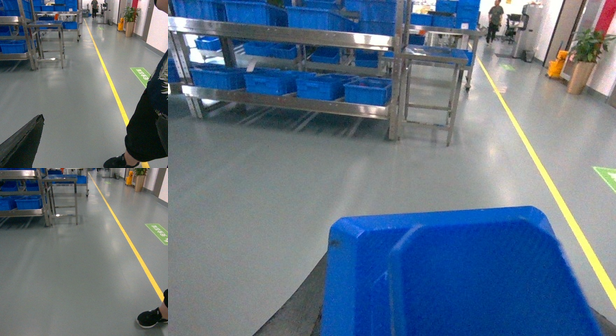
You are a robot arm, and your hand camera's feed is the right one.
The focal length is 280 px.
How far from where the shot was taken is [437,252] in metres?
0.06

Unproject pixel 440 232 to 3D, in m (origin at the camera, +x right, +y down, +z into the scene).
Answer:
(0.009, 0.012, 0.058)

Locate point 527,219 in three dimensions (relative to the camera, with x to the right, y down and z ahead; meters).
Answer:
(0.027, 0.009, 0.060)

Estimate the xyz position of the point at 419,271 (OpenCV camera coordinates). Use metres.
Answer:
(0.004, 0.019, 0.054)

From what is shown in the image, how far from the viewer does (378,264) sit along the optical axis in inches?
2.62

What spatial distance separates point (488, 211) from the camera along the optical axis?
64mm

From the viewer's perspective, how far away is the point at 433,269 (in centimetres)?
5.6

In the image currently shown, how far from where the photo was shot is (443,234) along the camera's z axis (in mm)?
58

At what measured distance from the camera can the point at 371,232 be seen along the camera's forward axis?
6.6 centimetres

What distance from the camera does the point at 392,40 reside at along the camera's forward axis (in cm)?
212.7

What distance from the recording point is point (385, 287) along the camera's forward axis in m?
0.06

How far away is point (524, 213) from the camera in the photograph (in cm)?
6.1
